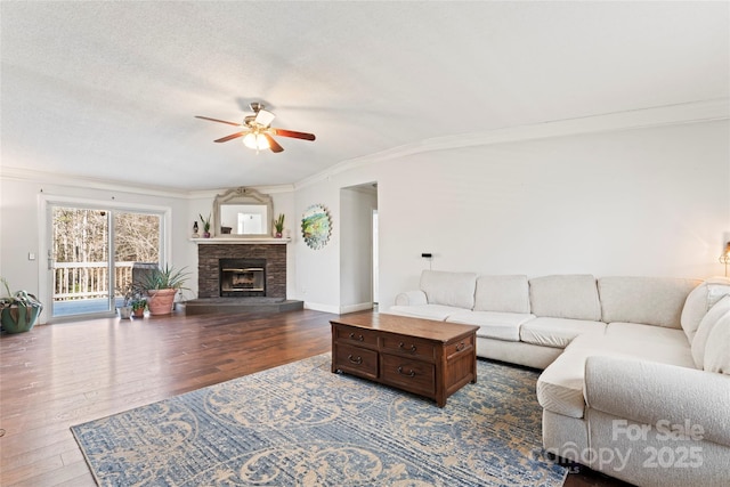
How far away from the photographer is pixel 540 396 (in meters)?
1.92

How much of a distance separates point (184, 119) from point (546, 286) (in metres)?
4.49

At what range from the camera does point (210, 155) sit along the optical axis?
17.4ft

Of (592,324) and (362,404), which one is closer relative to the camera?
(362,404)

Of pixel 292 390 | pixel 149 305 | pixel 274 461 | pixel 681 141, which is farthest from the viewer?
pixel 149 305

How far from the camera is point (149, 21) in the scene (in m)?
2.28

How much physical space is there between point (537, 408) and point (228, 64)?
11.8 ft

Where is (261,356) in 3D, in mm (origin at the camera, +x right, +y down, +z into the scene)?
(-1162, 1271, 3844)

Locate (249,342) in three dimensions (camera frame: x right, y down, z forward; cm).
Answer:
(-151, 129, 444)

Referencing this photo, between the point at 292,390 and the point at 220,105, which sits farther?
the point at 220,105

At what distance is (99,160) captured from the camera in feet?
17.3

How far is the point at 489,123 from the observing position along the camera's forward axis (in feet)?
13.7

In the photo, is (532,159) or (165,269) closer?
(532,159)

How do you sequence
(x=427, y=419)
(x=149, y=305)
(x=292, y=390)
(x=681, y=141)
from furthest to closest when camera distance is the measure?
(x=149, y=305)
(x=681, y=141)
(x=292, y=390)
(x=427, y=419)

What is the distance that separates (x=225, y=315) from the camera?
21.4 ft

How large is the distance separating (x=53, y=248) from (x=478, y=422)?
7292 millimetres

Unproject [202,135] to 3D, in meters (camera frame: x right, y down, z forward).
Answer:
(-2.12, -1.41, 4.45)

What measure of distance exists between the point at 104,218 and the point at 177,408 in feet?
19.0

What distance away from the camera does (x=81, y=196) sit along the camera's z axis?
6.28 metres

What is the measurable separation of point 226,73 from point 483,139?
10.3ft

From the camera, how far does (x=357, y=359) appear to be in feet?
10.1

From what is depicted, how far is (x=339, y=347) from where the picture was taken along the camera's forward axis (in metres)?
3.23

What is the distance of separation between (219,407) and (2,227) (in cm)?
574
